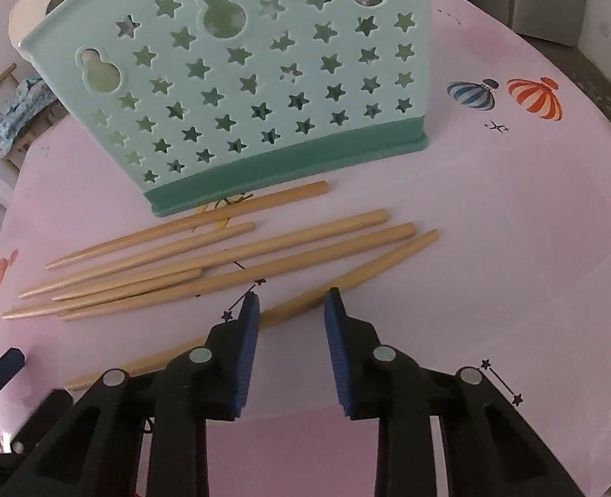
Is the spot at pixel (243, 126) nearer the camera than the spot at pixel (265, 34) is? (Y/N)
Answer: N.
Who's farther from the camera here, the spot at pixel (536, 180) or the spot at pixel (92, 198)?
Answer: The spot at pixel (92, 198).
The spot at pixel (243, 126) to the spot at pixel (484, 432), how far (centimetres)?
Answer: 15.1 cm.
